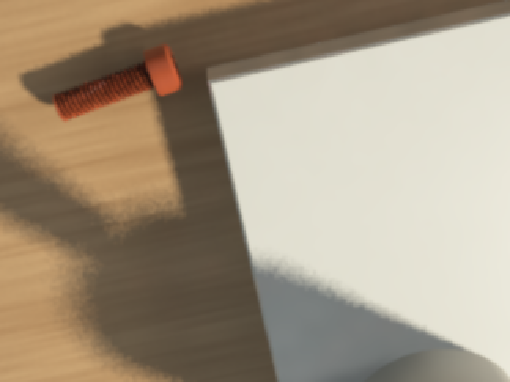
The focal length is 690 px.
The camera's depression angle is 70 deg.
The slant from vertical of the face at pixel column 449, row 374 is 0 deg.
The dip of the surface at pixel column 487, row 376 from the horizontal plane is 90 deg.
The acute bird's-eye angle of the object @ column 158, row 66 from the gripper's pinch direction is 21 deg.
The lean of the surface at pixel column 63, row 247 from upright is 90 deg.
